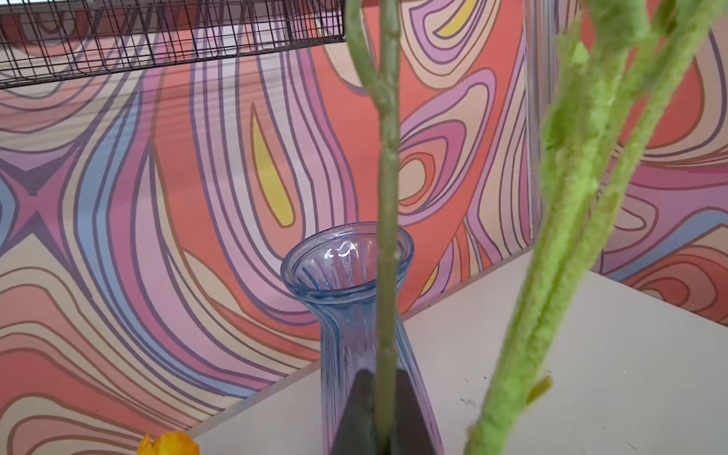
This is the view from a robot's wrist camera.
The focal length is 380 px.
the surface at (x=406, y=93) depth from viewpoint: 52 cm
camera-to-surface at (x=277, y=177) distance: 48 cm
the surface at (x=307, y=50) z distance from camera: 45 cm
